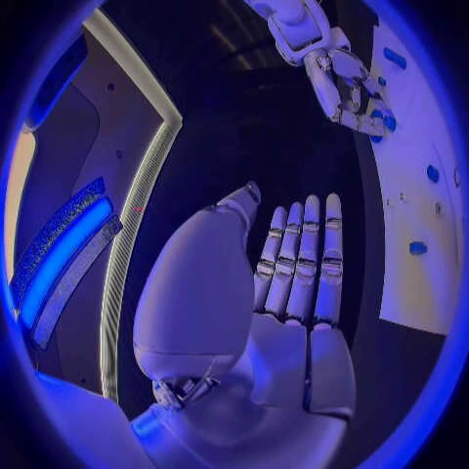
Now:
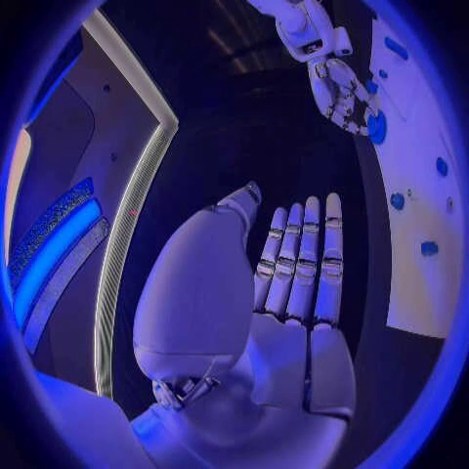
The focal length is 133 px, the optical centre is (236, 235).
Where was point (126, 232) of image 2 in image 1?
[131, 228]
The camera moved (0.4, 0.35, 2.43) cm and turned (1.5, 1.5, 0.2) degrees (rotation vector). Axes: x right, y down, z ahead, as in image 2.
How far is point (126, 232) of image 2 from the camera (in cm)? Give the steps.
Match in image 1: (131, 228)
Lens distortion: too large to triangulate
Depth: about 115.8 cm
